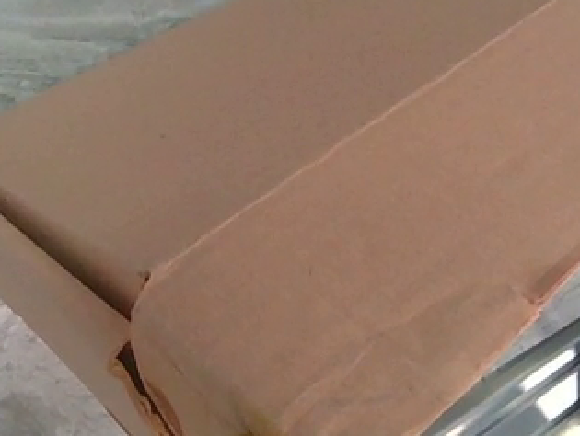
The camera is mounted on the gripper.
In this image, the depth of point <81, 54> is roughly 19.3 cm.
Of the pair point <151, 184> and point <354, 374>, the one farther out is point <151, 184>.
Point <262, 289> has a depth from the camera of 9.3 cm.
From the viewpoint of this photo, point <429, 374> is 8.3 cm away.
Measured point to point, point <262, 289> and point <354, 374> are 1.7 cm apart.
